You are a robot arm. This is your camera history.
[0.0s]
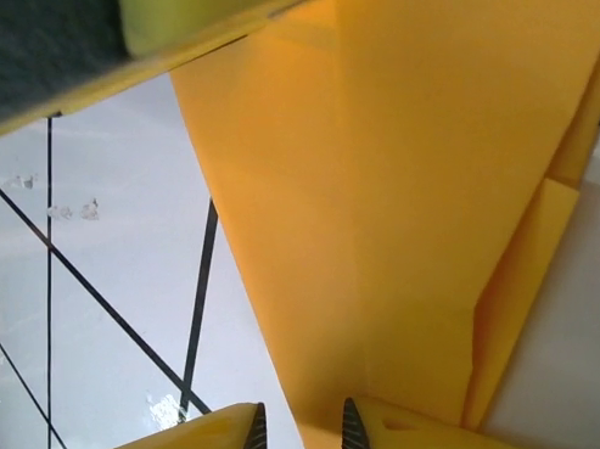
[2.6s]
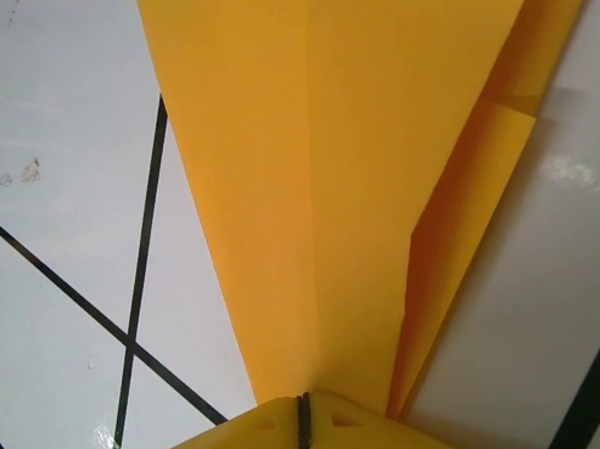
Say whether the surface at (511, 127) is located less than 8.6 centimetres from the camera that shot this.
Yes

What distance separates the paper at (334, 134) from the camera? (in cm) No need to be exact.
8 centimetres

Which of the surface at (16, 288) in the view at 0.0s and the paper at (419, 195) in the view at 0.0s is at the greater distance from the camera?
The surface at (16, 288) in the view at 0.0s

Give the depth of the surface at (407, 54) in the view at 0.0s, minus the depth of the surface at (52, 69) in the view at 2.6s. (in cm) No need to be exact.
-7 centimetres

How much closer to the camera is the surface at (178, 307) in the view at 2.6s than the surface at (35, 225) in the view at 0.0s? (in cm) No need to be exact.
9 centimetres

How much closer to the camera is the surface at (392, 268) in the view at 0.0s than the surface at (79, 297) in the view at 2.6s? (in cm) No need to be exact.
6 centimetres

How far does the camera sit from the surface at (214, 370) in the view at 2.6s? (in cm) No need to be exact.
11 centimetres

